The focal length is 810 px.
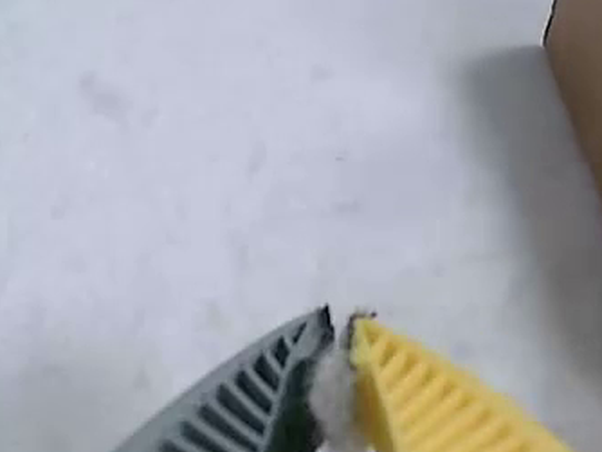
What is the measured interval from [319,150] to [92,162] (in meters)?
0.07

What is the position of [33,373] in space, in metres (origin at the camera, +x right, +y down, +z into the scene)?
(-0.070, 0.039, 0.231)

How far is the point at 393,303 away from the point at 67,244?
9.9cm

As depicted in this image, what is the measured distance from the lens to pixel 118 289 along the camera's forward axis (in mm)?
246

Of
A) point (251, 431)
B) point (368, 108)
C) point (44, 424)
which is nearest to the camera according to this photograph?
point (251, 431)

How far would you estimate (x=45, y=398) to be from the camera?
227 mm

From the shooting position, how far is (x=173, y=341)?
0.24 metres

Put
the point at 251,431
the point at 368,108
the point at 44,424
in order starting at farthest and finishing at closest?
1. the point at 368,108
2. the point at 44,424
3. the point at 251,431

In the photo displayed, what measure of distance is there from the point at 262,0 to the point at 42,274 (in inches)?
5.58

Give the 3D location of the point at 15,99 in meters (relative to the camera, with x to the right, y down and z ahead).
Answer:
(-0.097, -0.044, 0.291)

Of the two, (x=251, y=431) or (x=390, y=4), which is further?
(x=390, y=4)

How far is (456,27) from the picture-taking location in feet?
1.04

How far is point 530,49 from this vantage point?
1.013ft

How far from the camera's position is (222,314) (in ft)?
0.79

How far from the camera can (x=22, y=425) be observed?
22.3cm

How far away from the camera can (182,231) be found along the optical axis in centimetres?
25.7

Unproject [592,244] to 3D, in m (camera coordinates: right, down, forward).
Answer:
(0.093, 0.006, 0.254)

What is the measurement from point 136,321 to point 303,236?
5.5 cm

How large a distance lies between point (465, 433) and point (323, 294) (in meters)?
0.14

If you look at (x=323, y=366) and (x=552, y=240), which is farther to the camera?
(x=552, y=240)

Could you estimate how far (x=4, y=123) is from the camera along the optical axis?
0.28 m

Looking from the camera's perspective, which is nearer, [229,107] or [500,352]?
[500,352]

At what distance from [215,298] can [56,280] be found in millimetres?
46
